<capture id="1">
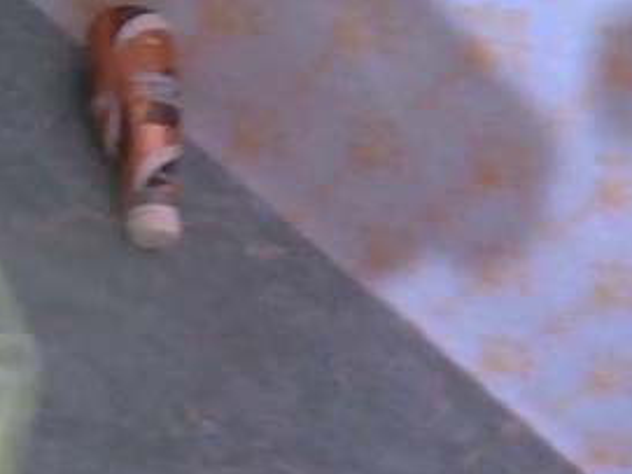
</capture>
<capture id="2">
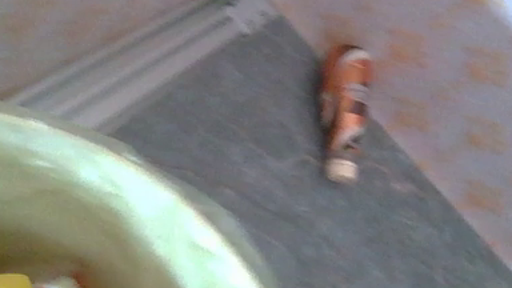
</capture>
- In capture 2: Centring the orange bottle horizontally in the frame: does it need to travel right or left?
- Left.
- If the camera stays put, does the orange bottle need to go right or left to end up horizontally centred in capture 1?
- Right.
